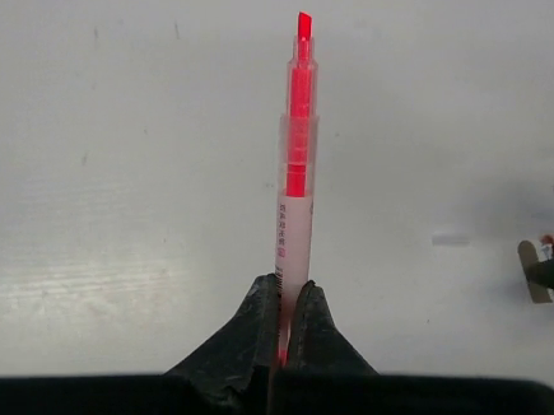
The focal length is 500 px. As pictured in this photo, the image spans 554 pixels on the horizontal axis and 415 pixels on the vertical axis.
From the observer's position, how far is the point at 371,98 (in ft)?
1.490

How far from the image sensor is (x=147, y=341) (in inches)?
14.58

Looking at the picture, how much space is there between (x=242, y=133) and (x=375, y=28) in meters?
0.168

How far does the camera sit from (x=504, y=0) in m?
0.512

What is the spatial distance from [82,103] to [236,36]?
140 millimetres

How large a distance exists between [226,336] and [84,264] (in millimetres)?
307

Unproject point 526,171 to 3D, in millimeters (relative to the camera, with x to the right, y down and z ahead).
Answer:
(241, -35, 468)

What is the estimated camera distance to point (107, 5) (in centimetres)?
42.8

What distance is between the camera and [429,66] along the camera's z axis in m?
0.474

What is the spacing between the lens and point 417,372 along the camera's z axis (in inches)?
15.81

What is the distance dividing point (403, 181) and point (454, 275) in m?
0.095

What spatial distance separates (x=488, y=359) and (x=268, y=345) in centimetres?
38.7

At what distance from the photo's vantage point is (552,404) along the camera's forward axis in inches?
1.23

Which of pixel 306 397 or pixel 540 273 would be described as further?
pixel 540 273

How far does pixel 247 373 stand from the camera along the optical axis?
0.258 ft

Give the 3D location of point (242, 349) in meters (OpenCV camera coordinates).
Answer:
(-0.006, 0.026, 0.091)

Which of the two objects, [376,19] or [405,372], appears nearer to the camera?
[405,372]

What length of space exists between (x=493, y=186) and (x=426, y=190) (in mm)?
71

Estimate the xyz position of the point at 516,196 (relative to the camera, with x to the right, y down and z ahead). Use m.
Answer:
(0.227, -0.010, 0.459)

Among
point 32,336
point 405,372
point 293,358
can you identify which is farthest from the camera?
point 405,372

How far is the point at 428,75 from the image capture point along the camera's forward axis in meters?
0.472

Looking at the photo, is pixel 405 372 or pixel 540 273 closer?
pixel 540 273

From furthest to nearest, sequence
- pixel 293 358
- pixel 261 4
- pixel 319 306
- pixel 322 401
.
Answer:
pixel 261 4, pixel 319 306, pixel 293 358, pixel 322 401
